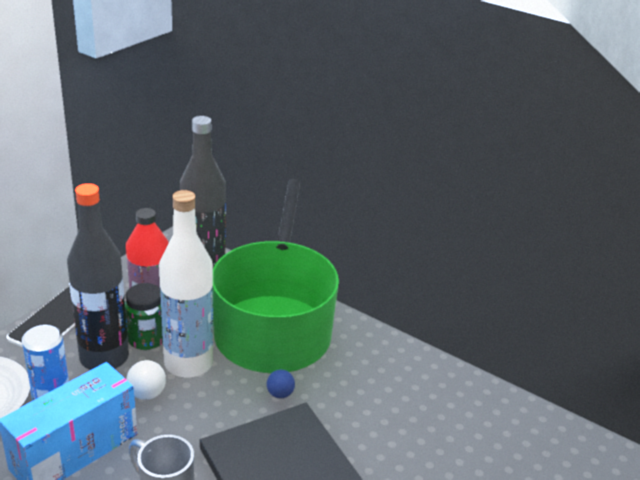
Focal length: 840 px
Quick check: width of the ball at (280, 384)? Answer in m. 0.04 meters
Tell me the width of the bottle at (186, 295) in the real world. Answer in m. 0.07 meters
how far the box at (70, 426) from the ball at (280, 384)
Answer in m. 0.31 meters
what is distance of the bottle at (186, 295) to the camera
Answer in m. 1.21 meters
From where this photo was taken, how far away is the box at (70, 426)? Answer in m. 1.08 meters
